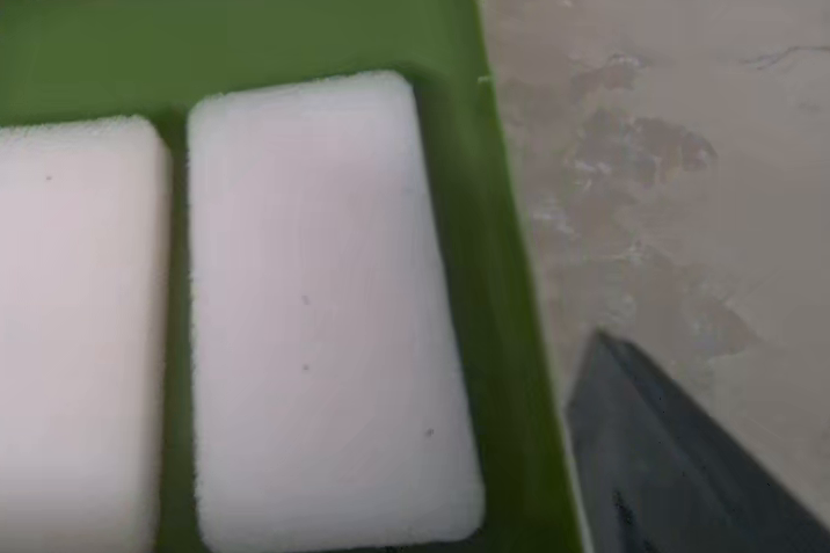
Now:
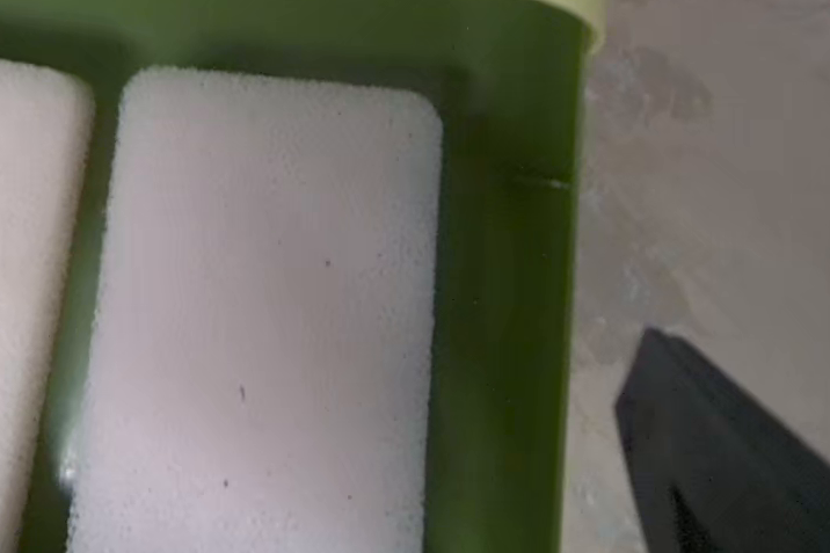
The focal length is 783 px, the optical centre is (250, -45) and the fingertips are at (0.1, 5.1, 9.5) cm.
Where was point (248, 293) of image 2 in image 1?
[295, 228]
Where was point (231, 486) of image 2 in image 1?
[310, 369]
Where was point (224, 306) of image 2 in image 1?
[279, 242]
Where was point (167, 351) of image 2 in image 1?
[245, 285]
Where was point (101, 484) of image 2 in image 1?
[212, 395]
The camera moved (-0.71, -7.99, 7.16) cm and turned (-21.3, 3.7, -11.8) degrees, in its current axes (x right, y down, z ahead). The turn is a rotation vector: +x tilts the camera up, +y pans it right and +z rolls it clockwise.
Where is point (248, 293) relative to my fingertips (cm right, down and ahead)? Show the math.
Match in image 1: (295, 228)
Lens distortion: small
Without the rotation = (295, 228) rotated by (21.3, -3.7, 11.8) degrees = (219, -73)
Parallax in y = -73 − 293 = -366 px
Pixels from centre = -73 − (-45) = -28 px
Depth = (focal length × move down − pixels from centre × move ahead) ÷ parallax = (783 × (-7.99) − (-28) × 7.16) ÷ (-366) = (-6256.17 − (-200.48)) ÷ (-366) = -6055.69 ÷ (-366) = 16.5 cm
Right of the camera ≈ 0.0 cm
Down from the camera ≈ 6.7 cm
From the fingertips = (right, down, depth) − fingertips = (0.0, 6.7, 16.5) − (0.1, 5.1, 9.5) = (-0.1, 1.6, 7.0) cm
Is that point where the fingertips would close? no
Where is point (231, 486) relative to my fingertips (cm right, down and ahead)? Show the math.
Match in image 1: (310, 369)
Lens distortion: small
Without the rotation = (310, 369) rotated by (21.3, -3.7, 11.8) degrees = (207, 45)
Parallax in y = 45 − 486 = -441 px
Pixels from centre = 45 − (-45) = 90 px
Depth = (focal length × move down − pixels from centre × move ahead) ÷ parallax = (783 × (-7.99) − 90 × 7.16) ÷ (-441) = (-6256.17 − 644.4) ÷ (-441) = -6900.57 ÷ (-441) = 15.6 cm
Right of the camera ≈ -0.4 cm
Down from the camera ≈ 9.9 cm
From the fingertips = (right, down, depth) − fingertips = (-0.4, 9.9, 15.6) − (0.1, 5.1, 9.5) = (-0.5, 4.8, 6.1) cm
Is that point where the fingertips would close? no
